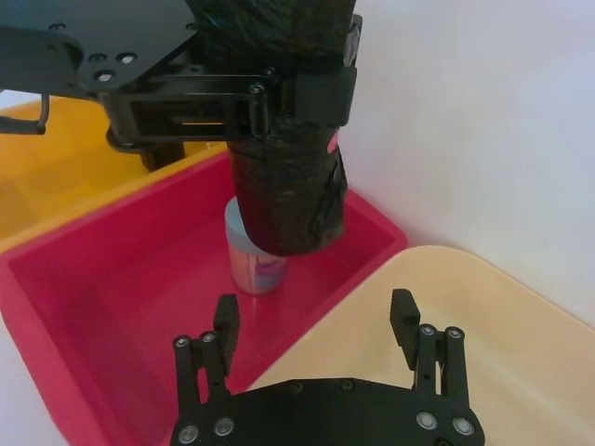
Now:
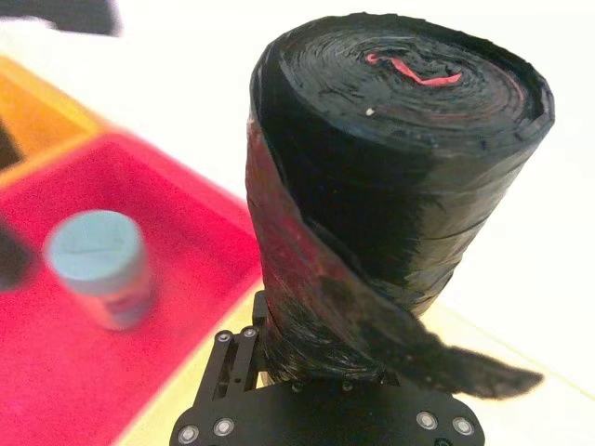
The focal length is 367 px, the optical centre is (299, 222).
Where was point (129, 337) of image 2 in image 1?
[262, 301]
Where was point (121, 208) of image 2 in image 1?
hidden
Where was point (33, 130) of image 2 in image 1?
hidden
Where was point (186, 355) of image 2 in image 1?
[328, 306]
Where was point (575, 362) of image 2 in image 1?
out of view
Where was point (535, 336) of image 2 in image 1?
out of view
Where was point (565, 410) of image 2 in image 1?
out of view
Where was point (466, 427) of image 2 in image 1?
on the gripper
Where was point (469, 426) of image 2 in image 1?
on the gripper
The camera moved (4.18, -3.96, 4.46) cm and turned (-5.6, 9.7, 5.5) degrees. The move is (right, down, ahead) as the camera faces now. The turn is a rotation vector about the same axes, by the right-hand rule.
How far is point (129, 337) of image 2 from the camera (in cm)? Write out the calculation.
Match in image 1: (262, 301)
Lens distortion: small
Without the rotation = (262, 301) rotated by (5.6, -9.7, -5.5) degrees = (205, 272)
Shift in x = 205 - 129 = 76 px
Pixels from centre = 205 - 299 = -94 px
Depth = (focal length × move right - pixels from centre × move ahead) / shift = (367 × 4.18 - (-94) × 4.46) / 76 = (1534.06 - (-419.24)) / 76 = 1953.3 / 76 = 25.7 cm
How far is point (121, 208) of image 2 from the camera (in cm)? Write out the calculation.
Match in image 1: hidden, so can't triangulate
Depth by eye ≈ 31.3 cm
